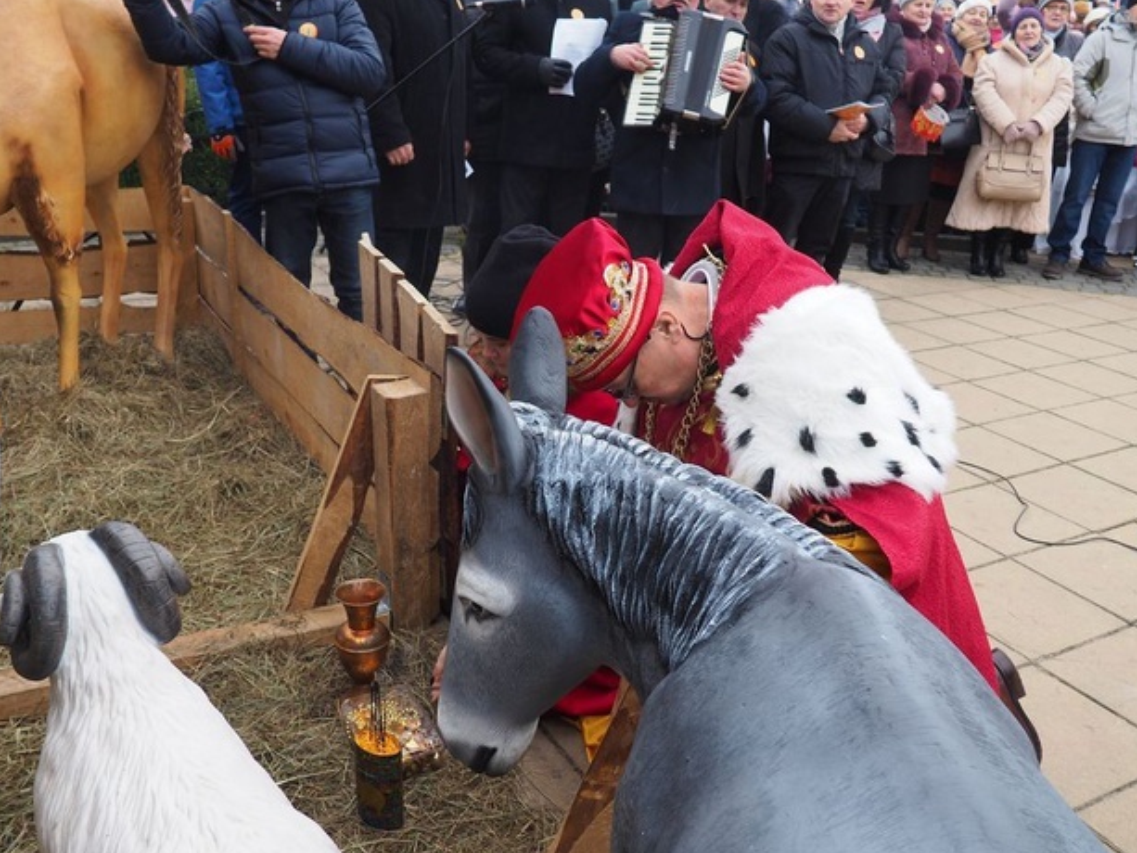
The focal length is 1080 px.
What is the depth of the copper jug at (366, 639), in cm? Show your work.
Opposite edges: (362, 577), (362, 687)
Physical size ~ 28.4 cm
Size in pixels = 687 - 577 = 110 px
Distance = focal length * physical size / size in pixels = 1080 * 28.4 / 110 = 278.8 cm
